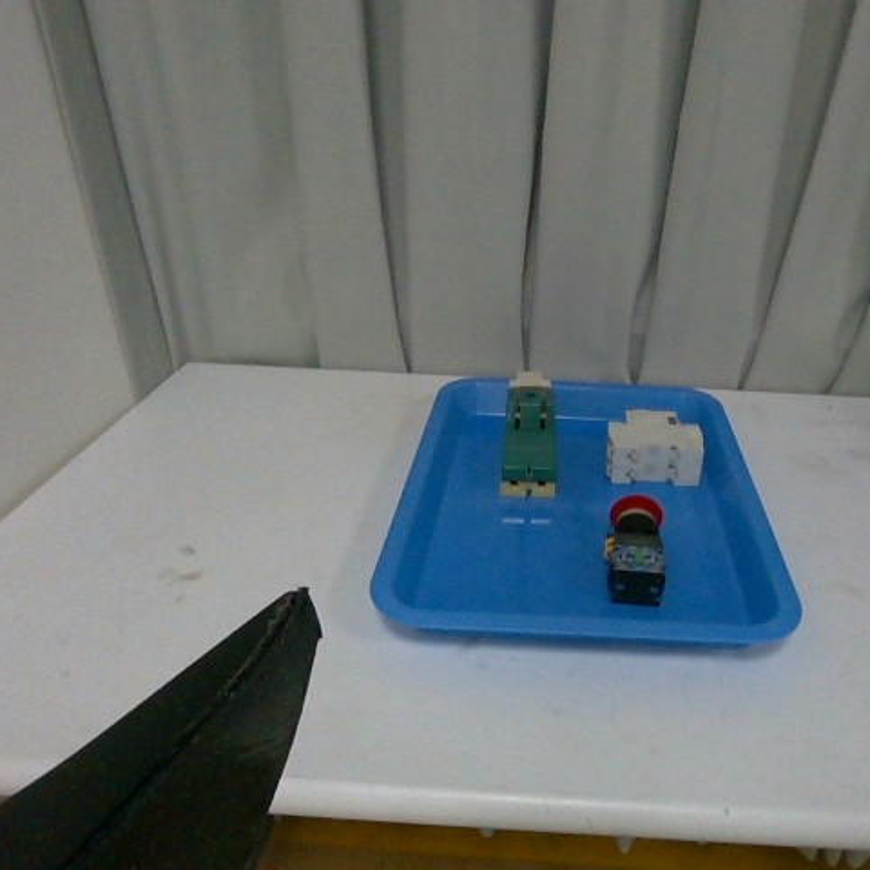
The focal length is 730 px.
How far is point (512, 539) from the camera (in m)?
0.524
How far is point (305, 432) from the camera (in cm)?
64.8
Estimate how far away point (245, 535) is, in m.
0.524
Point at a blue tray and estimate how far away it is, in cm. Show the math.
Position in the image: (475, 560)
Endpoints: (399, 503), (765, 519)
Apparent size = √((765 − 399)² + (519 − 503)²) = 366 px
Actual size ≈ 25.5 cm
Depth = focal length × actual size ÷ apparent size = 730 × 25.5 ÷ 366 = 50.9 cm
